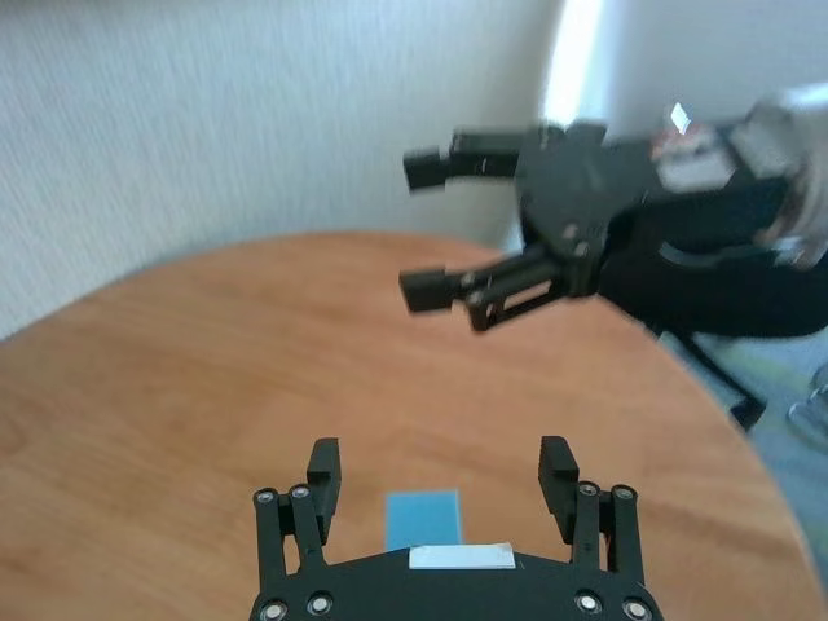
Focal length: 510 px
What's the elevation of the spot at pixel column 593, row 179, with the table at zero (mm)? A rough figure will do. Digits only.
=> 192
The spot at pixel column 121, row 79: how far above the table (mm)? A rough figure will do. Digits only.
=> 165
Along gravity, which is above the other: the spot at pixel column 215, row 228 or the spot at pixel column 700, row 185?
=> spot at pixel column 700, row 185
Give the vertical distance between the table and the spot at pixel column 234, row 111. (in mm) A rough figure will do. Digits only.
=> 107
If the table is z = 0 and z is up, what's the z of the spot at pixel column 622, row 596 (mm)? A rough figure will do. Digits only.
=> 172
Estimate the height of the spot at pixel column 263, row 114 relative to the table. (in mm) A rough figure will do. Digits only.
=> 92
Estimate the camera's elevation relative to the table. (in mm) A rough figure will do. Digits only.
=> 285
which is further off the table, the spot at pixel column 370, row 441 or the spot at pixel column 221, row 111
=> spot at pixel column 221, row 111
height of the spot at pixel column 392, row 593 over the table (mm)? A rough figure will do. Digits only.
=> 171
